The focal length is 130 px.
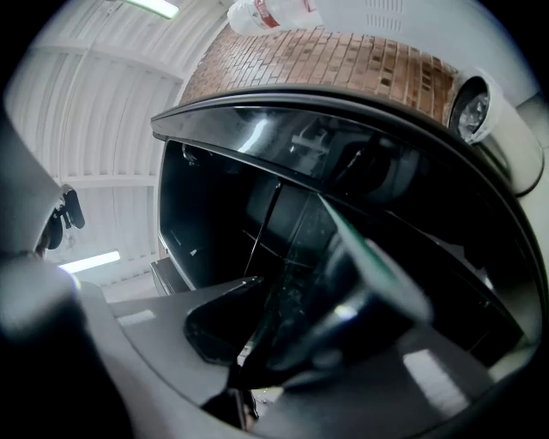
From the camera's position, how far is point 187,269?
0.30 meters

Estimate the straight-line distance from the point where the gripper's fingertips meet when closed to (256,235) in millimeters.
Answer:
438

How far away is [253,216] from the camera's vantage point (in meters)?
0.54

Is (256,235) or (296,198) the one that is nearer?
(296,198)

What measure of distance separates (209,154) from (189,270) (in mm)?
329

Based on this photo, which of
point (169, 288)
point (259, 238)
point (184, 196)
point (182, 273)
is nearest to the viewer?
point (259, 238)

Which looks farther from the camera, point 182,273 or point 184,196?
point 184,196

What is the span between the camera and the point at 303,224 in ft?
1.41

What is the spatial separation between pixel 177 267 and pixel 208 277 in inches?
4.03

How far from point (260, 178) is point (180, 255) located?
386mm

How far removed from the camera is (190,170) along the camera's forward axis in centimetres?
33.5

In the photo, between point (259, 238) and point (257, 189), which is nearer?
point (259, 238)

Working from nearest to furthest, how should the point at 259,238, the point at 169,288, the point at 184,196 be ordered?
1. the point at 259,238
2. the point at 184,196
3. the point at 169,288

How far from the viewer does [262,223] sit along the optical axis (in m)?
0.52

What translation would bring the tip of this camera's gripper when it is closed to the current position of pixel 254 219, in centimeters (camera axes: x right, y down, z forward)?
(-8.3, -3.9, 43.5)

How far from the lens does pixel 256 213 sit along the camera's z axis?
534 millimetres

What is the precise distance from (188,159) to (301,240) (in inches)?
16.73

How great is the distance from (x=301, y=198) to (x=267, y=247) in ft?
0.79

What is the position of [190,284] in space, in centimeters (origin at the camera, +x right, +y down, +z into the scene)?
(-21.5, 17.4, 27.2)

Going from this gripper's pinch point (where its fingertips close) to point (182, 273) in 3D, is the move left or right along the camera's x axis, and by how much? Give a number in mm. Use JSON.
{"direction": "left", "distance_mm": 246}

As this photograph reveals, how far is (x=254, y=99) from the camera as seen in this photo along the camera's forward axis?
6.0 centimetres

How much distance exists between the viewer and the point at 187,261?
32.1 cm

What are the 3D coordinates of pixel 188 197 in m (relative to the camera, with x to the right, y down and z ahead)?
(-0.289, -0.061, 0.380)

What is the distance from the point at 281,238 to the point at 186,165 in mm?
404

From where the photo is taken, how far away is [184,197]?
37.2 cm

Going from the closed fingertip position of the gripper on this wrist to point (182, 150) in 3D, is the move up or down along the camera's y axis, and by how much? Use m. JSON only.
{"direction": "up", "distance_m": 0.236}

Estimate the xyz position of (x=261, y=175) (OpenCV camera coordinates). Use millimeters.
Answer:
(-56, -159, 492)
